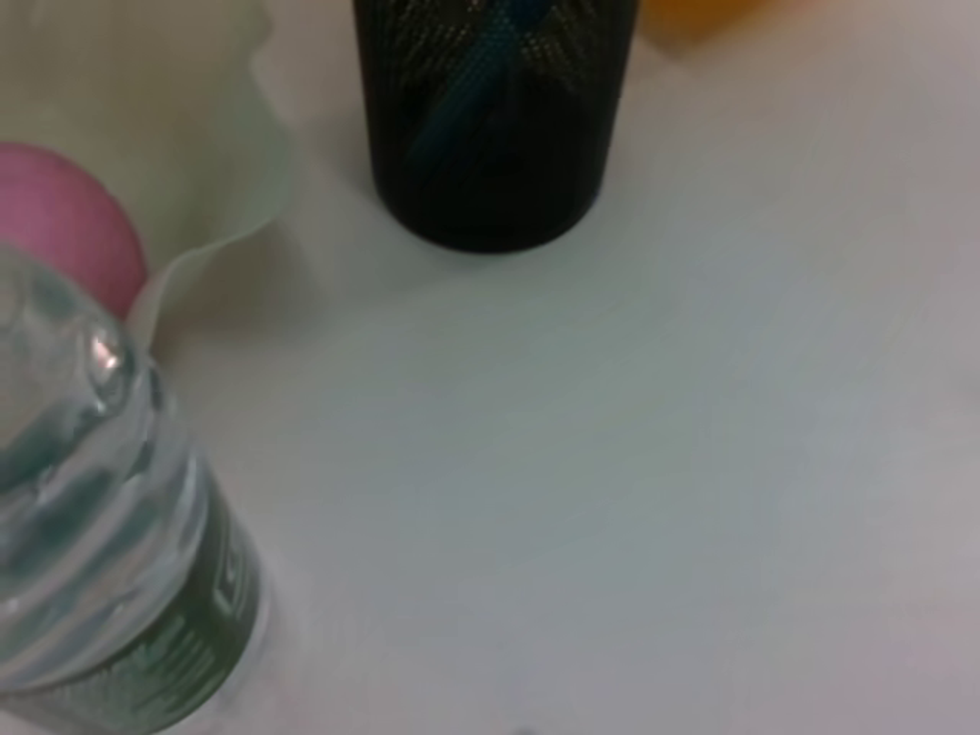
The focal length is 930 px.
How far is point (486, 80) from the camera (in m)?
0.250
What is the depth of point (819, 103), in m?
0.342
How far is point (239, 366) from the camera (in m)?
0.281
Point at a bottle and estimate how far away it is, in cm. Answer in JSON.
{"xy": [94, 565], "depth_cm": 14.9}
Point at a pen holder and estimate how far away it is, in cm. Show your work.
Pixel: (490, 123)
Edge pixels: (366, 127), (613, 127)
Apparent span = 613 − 366 = 247 px
Actual span ≈ 7.6 cm
Depth = focal length × actual span / apparent span = 930 × 7.6 / 247 = 28.6 cm
